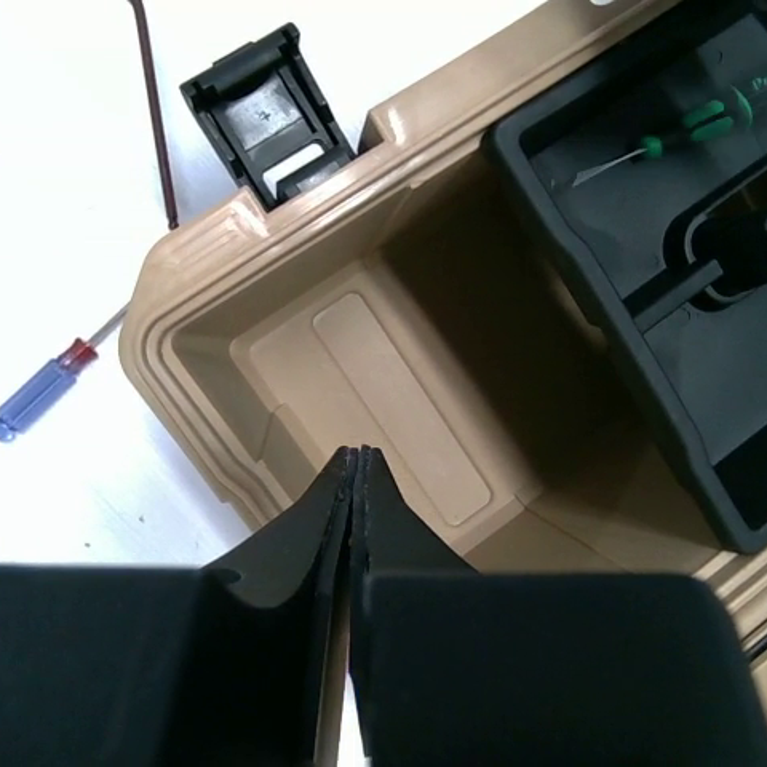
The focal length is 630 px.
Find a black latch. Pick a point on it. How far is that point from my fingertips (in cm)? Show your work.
Where the fingertips would meet: pixel (358, 462), depth ≈ 14.9 cm
Black latch: pixel (259, 104), depth ≈ 25.0 cm
Ahead = object depth - fingertip depth = 25.0 - 14.9 = 10.1 cm
Right of the fingertips ≈ -4.4 cm
Down from the fingertips ≈ -13.2 cm
Distance = √(ahead² + right² + down²) = √(10.1² + (-4.4)² + (-13.2)²) = 17.2 cm
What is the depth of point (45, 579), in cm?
3.4
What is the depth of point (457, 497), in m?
0.408
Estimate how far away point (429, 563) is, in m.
0.081
